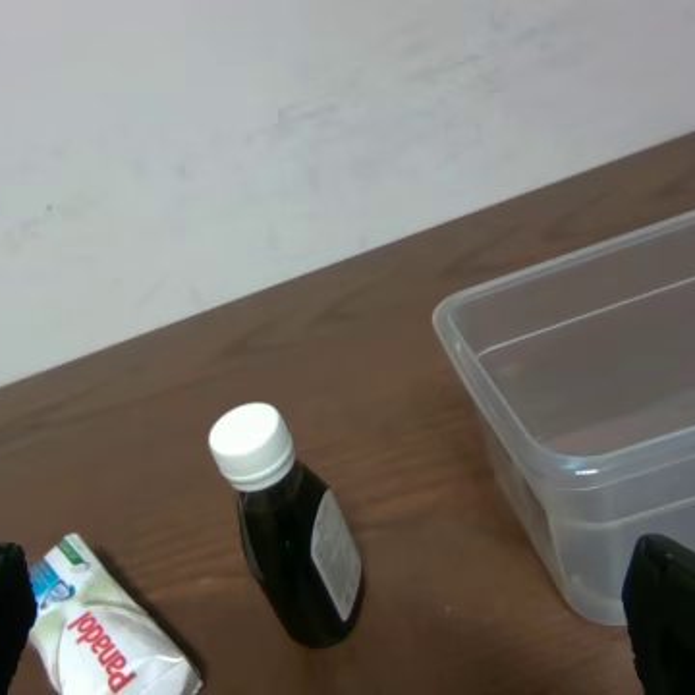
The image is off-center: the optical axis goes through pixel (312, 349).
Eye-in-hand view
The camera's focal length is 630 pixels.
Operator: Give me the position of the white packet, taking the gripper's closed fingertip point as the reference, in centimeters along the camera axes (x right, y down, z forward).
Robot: -8.8, 10.0, 17.7
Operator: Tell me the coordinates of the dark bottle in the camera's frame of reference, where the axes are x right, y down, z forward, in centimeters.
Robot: -0.5, 8.4, 25.2
